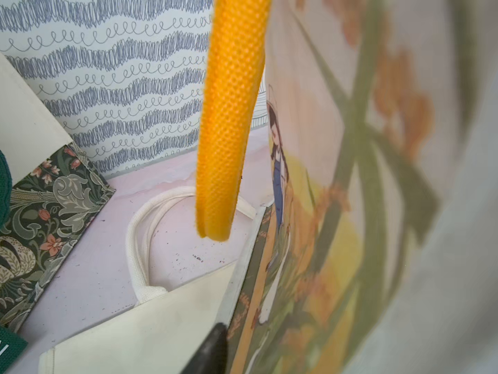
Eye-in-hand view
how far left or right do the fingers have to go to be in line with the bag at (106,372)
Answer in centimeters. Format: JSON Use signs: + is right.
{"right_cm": -18.0}

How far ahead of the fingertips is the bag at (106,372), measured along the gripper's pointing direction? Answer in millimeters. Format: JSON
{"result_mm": 77}

